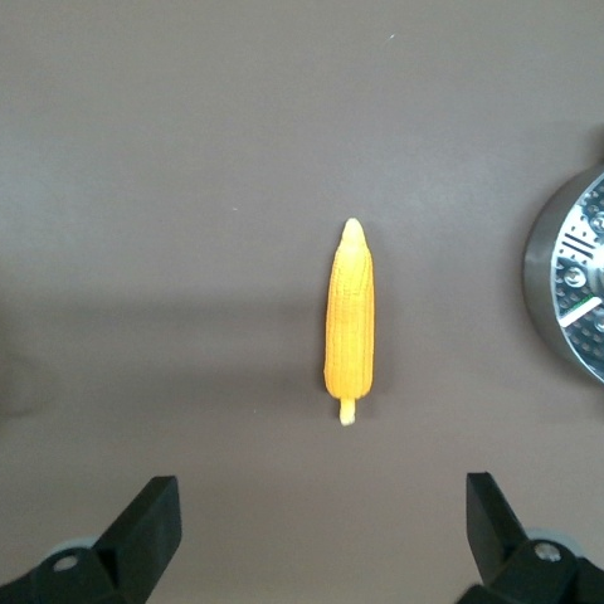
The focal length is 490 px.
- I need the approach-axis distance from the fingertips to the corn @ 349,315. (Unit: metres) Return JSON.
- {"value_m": 0.306}
